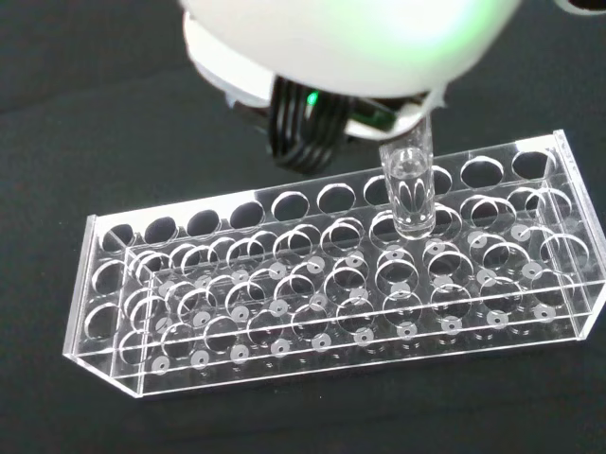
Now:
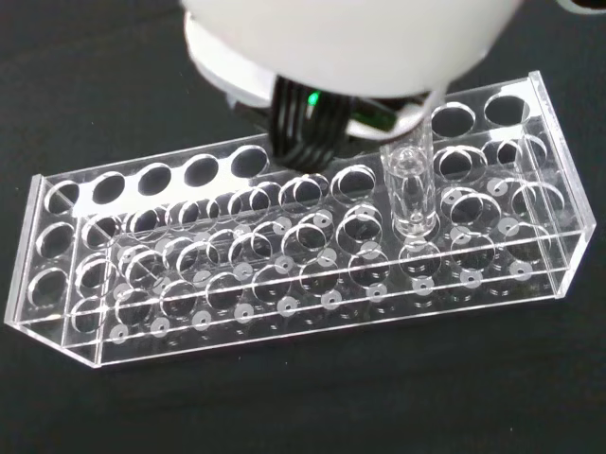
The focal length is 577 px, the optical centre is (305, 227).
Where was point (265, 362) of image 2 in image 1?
[300, 396]
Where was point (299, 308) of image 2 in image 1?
[333, 345]
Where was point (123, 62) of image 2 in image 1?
[163, 106]
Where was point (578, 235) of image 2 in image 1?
[601, 284]
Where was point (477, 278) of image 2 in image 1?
[504, 321]
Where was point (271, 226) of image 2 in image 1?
[306, 265]
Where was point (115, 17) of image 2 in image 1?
[154, 63]
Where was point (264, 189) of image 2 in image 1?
[299, 230]
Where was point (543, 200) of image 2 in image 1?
[566, 250]
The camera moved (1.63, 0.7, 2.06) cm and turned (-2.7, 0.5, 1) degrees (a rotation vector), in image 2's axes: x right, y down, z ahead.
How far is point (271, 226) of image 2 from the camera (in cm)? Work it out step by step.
In image 1: (306, 265)
Lens distortion: small
Without the rotation = (306, 265) rotated by (2.7, -0.5, -1) degrees = (301, 238)
Parallax in x = 301 − 271 = 30 px
Pixels from centre = 301 − 305 = -4 px
Depth = (focal length × move right − pixels from centre × move ahead) / parallax = (577 × 1.63 − (-4) × 2.06) / 30 = (940.51 − (-8.24)) / 30 = 948.75 / 30 = 31.6 cm
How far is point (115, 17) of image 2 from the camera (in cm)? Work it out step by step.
In image 1: (154, 63)
Lens distortion: small
Without the rotation = (154, 63) rotated by (2.7, -0.5, -1) degrees = (143, 36)
Parallax in x = 143 − 115 = 28 px
Pixels from centre = 143 − 305 = -162 px
Depth = (focal length × move right − pixels from centre × move ahead) / parallax = (577 × 1.63 − (-162) × 2.06) / 28 = (940.51 − (-333.72)) / 28 = 1274.23 / 28 = 45.5 cm
